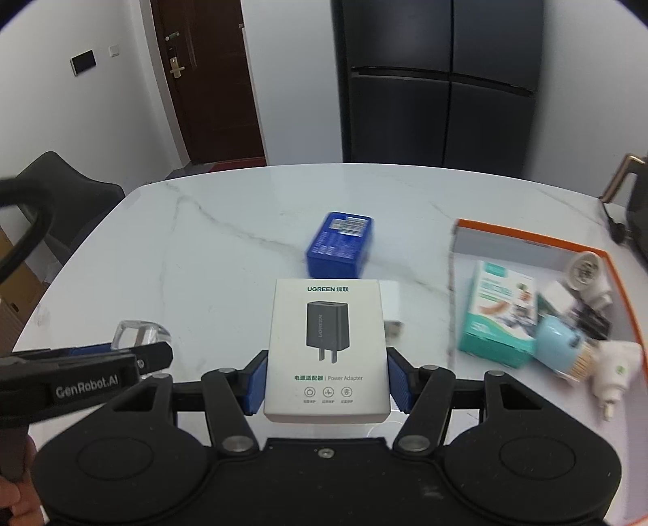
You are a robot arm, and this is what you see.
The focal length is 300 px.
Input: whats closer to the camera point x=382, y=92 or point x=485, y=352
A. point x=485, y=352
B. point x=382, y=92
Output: A
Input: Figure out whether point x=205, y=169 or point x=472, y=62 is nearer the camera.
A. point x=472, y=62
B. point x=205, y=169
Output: A
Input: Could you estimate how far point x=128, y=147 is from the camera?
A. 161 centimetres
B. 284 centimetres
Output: A
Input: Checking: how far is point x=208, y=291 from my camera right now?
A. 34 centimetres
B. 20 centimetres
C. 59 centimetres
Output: A
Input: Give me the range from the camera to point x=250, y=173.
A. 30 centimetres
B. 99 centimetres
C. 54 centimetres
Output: C
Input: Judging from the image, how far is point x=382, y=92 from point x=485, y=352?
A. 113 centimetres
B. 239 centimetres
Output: A
